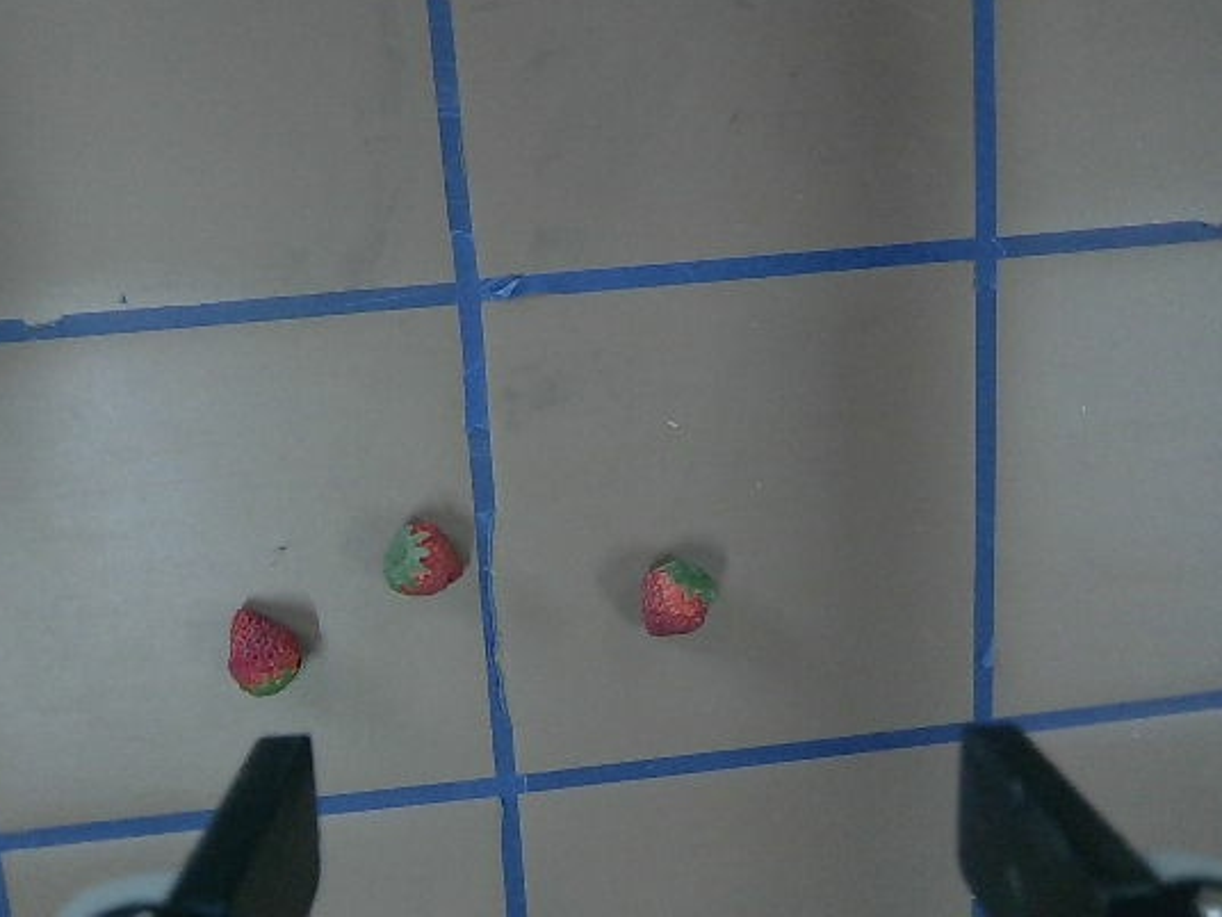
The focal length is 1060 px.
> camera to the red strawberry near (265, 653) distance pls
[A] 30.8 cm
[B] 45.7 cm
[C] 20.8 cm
[B] 45.7 cm
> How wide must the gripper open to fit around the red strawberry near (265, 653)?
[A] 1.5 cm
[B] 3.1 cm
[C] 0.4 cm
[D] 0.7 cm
[B] 3.1 cm
